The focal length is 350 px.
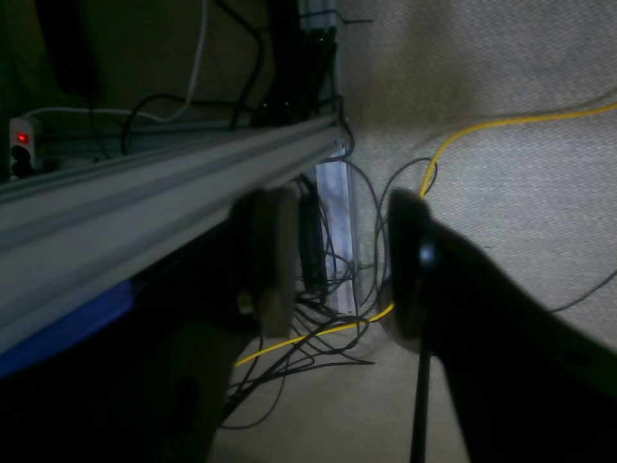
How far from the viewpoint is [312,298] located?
81.2cm

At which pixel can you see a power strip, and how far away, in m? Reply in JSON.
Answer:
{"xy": [23, 145], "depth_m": 0.920}

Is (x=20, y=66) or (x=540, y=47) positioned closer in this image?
(x=540, y=47)

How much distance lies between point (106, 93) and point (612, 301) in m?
1.220

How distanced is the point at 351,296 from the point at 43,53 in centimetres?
94.5

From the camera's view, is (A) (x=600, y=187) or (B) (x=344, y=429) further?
(B) (x=344, y=429)

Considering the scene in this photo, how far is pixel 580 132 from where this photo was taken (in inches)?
22.78

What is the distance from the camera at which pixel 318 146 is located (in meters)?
0.549

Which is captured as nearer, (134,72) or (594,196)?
(594,196)

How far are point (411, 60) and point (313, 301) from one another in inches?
21.28

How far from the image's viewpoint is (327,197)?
0.739 m

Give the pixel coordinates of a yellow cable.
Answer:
(506, 122)

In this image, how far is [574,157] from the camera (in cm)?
59.3

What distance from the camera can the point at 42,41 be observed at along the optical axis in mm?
893

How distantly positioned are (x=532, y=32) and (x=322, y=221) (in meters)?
0.505

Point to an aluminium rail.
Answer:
[121, 186]

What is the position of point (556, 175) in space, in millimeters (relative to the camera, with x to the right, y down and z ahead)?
(463, -105, 615)

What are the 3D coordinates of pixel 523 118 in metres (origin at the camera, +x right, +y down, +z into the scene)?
(0.389, -0.204, 0.603)

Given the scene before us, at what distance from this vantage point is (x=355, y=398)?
949 mm

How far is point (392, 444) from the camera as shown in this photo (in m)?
0.973
